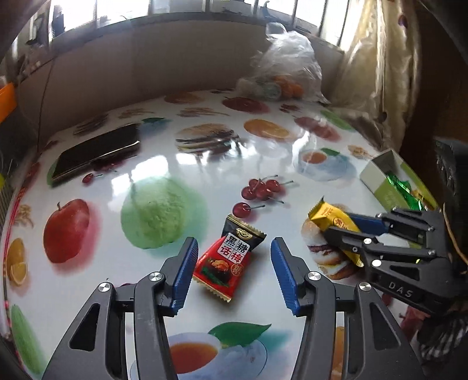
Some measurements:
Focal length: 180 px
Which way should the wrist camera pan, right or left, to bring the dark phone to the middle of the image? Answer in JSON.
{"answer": "left"}
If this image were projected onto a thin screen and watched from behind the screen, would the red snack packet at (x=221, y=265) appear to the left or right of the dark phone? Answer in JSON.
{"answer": "left"}
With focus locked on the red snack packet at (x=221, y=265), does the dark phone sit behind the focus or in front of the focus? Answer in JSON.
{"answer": "behind the focus"}
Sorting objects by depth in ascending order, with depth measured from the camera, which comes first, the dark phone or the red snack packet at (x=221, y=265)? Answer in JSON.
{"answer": "the red snack packet"}
